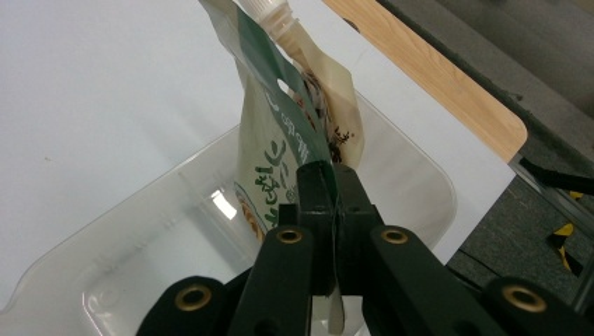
Q1. What's the range from the camera to pixel [479, 118]?
A1. 357 mm.

Q2. Pixel [37, 130] is how far from the camera?
A2. 253 mm.

Q3. I want to know how far pixel [538, 137] is from the camera.
A3. 1144 mm.

Q4. Is pixel [280, 290] nearer the camera than pixel [84, 52], or is it the reverse?
A4. Pixel [280, 290].

Q5. How far do you reckon pixel [37, 130] is from pixel [280, 290]?
A5. 297 mm.

Q6. how far between pixel [84, 52] and pixel [575, 154]
A6. 1512 mm.

